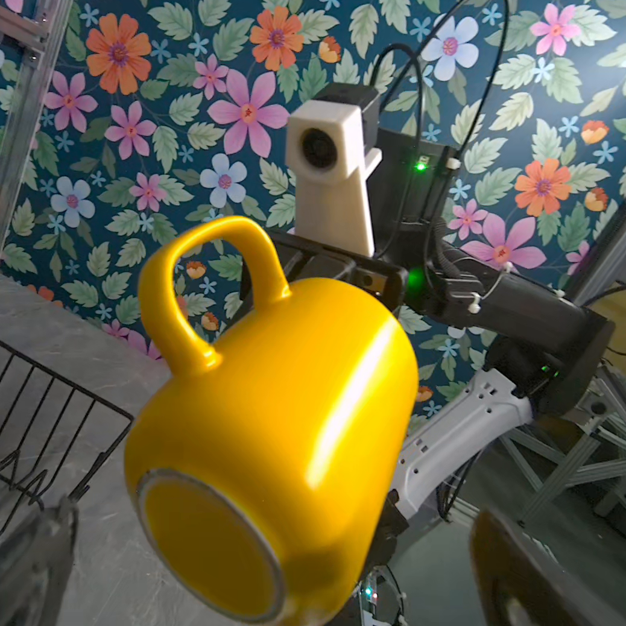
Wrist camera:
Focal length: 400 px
To fit around the yellow mug, the fingers should spread 8.1 cm.
The z-distance from the camera to the yellow mug is 10.8 cm.
